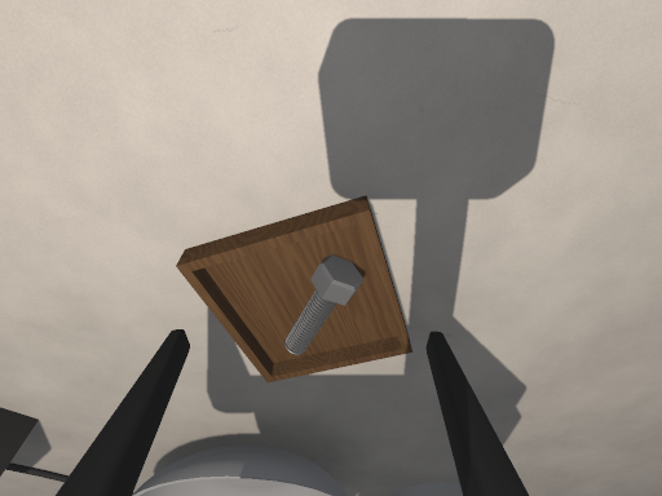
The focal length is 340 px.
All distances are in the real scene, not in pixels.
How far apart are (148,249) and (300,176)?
79 mm

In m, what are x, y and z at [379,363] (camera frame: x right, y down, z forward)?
(0.030, 0.070, 0.208)

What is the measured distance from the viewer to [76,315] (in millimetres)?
179

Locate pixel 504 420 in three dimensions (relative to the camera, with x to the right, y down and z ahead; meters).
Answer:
(0.129, 0.128, 0.253)

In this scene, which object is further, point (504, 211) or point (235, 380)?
point (235, 380)

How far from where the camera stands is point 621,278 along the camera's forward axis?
0.558 ft

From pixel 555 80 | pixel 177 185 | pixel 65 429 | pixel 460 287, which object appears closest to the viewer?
pixel 555 80

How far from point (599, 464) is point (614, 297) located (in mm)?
226

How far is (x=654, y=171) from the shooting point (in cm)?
13.6

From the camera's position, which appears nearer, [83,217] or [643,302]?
[83,217]

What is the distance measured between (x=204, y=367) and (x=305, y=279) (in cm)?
9.7

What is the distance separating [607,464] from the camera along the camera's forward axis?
30.3 cm

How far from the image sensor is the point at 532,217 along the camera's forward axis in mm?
148

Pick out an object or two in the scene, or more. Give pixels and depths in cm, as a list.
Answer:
- bolt [331,287]: 14.0 cm
- tray [285,288]: 16.6 cm

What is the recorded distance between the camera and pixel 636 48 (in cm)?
11.0

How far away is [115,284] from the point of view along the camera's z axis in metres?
0.167

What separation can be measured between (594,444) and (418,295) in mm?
243

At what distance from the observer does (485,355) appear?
0.675 ft
